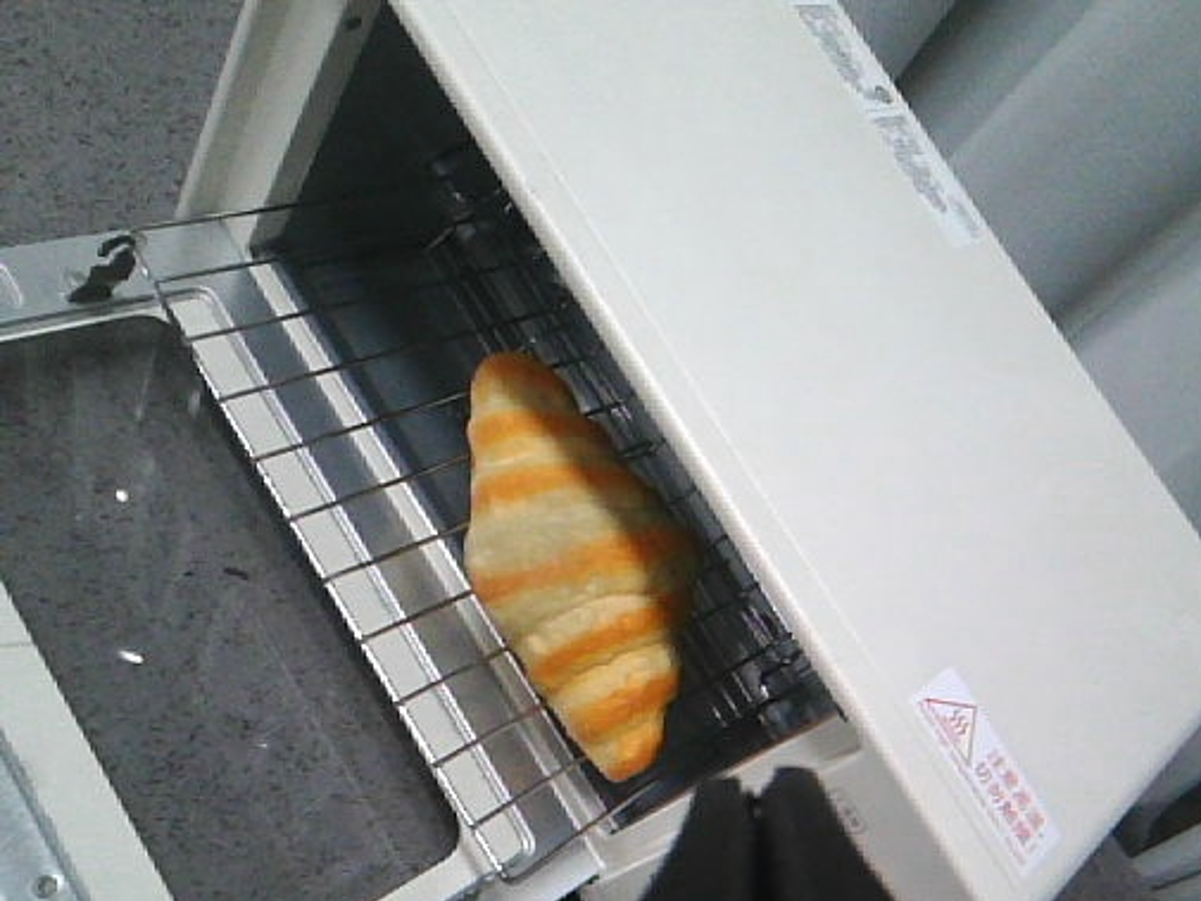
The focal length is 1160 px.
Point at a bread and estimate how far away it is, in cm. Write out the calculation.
Pixel: (579, 559)
Opposite edges: (471, 421), (674, 696)
Apparent size = sqrt((674 - 471)^2 + (696 - 421)^2) = 342 px
Real size: about 12.2 cm
Distance = focal length * real size / apparent size = 1160 * 12.2 / 342 = 41.4 cm
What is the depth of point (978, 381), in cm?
41.8
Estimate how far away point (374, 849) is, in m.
0.413
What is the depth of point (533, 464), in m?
0.395
